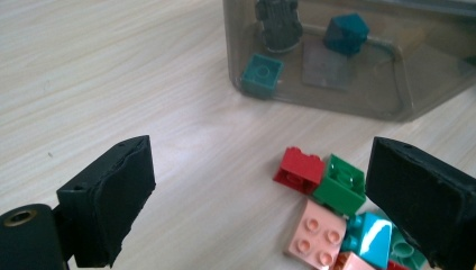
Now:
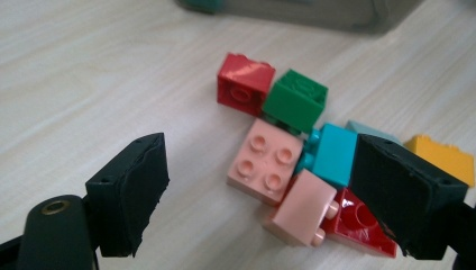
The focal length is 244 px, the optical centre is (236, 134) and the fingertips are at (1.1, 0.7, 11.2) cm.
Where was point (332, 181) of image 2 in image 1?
[375, 265]
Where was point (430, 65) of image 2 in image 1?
[450, 150]
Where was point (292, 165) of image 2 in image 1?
[339, 244]
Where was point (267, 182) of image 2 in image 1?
[321, 259]
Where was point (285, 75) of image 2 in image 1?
[330, 164]
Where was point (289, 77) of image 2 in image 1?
[332, 164]
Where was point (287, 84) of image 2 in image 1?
[334, 175]
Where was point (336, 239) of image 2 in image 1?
out of view
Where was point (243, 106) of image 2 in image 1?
[294, 186]
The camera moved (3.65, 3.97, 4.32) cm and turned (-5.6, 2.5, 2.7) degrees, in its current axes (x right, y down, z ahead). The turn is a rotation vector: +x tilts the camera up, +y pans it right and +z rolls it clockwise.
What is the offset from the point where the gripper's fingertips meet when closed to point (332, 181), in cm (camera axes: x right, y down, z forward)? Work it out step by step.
Same point in image 1: (375, 265)
Lens distortion: small
With the camera's turn undone = (375, 265) rotated by (5.6, -2.5, -2.7) degrees = (361, 227)
Disparity in y = 227 - 181 = 46 px
Pixels from centre = 227 - 134 = 93 px
Depth = (focal length · move down - pixels from centre · move ahead) / disparity = (244 · 3.97 - 93 · 4.32) / 46 = (968.68 - 401.76) / 46 = 566.92 / 46 = 12.3 cm
Right of the camera = (x - centre x) · depth / focal length = (332 - 236) · 12.3 / 244 = 4.8 cm
Down from the camera = (y - centre y) · depth / focal length = (181 - 134) · 12.3 / 244 = 2.4 cm
From the fingertips = (right, down, depth) - fingertips = (4.8, 2.4, 12.3) - (1.1, 0.7, 11.2) = (3.7, 1.7, 1.1) cm
Would closing now pinch that exact spot? no
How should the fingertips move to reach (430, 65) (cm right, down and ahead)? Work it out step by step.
Same point in image 1: (450, 150)
Lens distortion: small
With the camera's turn undone = (450, 150) rotated by (5.6, -2.5, -2.7) degrees = (432, 116)
Disparity in y = 116 - 65 = 51 px
Pixels from centre = 116 - 134 = -18 px
Depth = (focal length · move down - pixels from centre · move ahead) / disparity = (244 · 3.97 - (-18) · 4.32) / 51 = (968.68 - (-77.76)) / 51 = 1046.44 / 51 = 20.5 cm
Right of the camera ≈ 16.5 cm
Down from the camera ≈ -5.9 cm
From the fingertips = (right, down, depth) - fingertips = (16.5, -5.9, 20.5) - (1.1, 0.7, 11.2) = (15.4, -6.6, 9.3) cm
Would closing now pinch that exact spot? no
